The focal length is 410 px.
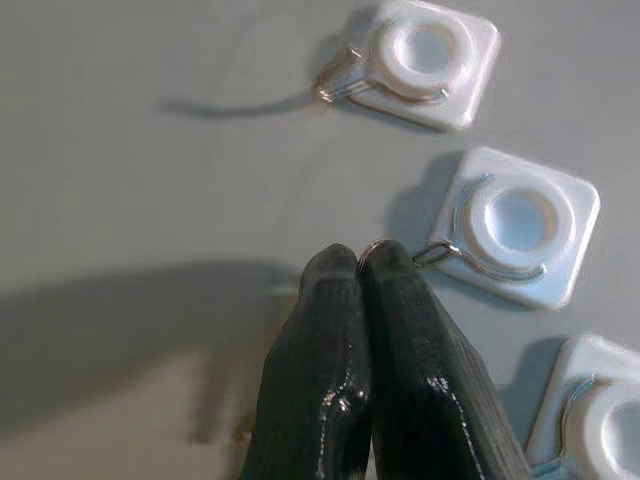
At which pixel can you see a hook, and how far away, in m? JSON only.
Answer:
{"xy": [452, 249], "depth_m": 0.123}

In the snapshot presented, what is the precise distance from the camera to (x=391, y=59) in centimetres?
13.5

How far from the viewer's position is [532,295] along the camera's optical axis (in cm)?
12.0

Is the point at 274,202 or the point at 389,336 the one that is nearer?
the point at 389,336

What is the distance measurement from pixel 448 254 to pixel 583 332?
45mm

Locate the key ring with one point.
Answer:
(375, 245)

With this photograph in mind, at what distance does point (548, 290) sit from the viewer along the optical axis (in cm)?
12.0

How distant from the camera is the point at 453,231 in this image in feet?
0.406

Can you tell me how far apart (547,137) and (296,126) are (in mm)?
84

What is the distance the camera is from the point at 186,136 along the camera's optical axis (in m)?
0.144

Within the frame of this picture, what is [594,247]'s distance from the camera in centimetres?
12.4

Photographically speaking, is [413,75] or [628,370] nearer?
[628,370]

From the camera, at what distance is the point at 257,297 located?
128 millimetres

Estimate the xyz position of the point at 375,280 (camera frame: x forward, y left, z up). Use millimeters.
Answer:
(77, -11, -8)

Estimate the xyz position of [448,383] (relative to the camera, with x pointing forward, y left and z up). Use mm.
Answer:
(58, -18, -21)

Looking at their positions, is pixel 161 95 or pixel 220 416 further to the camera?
pixel 161 95

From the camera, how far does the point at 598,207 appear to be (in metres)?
0.125

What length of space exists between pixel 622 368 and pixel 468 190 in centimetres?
6.5
